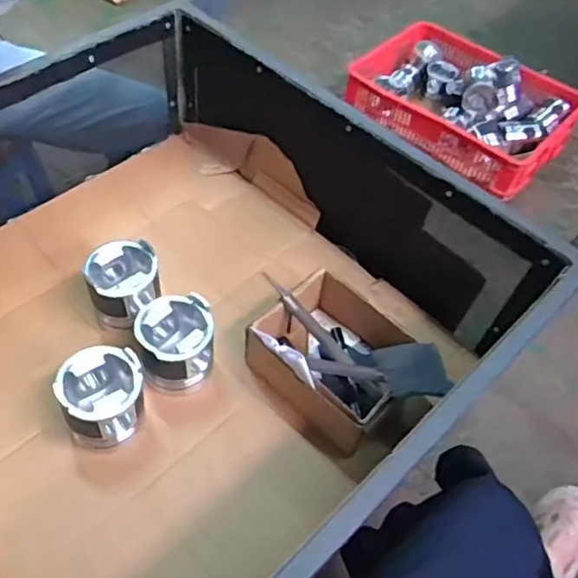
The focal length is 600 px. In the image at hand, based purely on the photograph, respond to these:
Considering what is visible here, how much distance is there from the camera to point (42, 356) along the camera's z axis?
810mm

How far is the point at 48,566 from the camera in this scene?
648 mm

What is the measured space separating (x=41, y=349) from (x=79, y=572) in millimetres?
307

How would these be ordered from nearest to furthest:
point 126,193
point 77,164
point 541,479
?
point 126,193 < point 541,479 < point 77,164

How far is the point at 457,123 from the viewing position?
1860mm

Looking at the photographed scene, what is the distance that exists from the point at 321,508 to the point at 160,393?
26.3 cm

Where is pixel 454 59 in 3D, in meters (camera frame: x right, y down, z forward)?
(0.553, -0.775, 2.082)

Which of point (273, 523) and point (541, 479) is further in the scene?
point (541, 479)

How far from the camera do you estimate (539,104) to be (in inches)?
75.05

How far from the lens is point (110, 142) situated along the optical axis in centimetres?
108.3

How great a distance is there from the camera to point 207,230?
3.323ft

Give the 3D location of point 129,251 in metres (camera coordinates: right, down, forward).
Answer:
(-0.233, -0.054, 0.859)

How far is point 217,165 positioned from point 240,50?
0.726 feet

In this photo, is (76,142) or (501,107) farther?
(501,107)

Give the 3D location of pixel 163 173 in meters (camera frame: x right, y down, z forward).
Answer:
(-0.227, -0.209, 1.069)

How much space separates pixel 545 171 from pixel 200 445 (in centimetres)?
151.0

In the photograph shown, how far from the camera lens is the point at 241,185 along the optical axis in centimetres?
107.2

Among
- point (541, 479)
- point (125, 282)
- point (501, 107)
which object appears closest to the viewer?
point (125, 282)

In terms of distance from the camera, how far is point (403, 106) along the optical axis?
1.851m

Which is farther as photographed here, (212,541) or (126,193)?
(126,193)

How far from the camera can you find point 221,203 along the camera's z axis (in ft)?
3.442

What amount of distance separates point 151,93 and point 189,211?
23.2 cm

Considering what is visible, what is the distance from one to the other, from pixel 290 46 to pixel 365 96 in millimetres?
359
